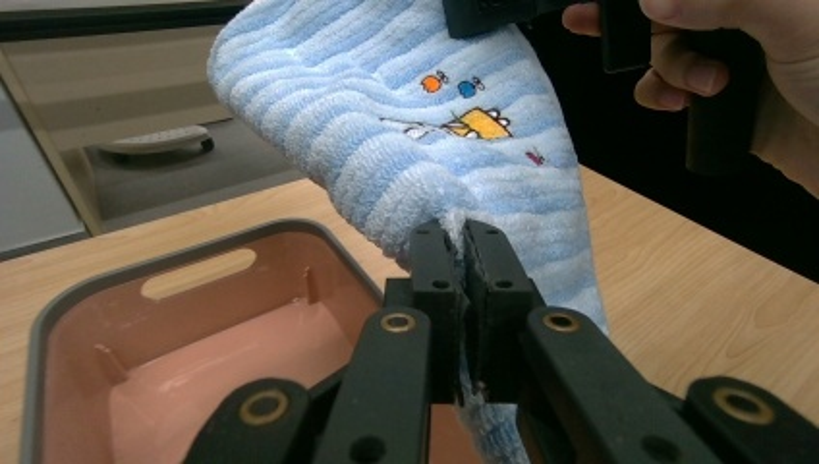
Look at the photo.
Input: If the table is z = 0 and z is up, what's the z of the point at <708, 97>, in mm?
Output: 233
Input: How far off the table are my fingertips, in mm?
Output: 215
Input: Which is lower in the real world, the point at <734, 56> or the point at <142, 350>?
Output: point at <142, 350>
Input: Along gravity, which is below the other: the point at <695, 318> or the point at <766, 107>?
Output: point at <695, 318>
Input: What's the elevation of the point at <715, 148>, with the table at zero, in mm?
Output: 211
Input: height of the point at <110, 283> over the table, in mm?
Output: 79
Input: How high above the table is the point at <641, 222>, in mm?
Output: 0
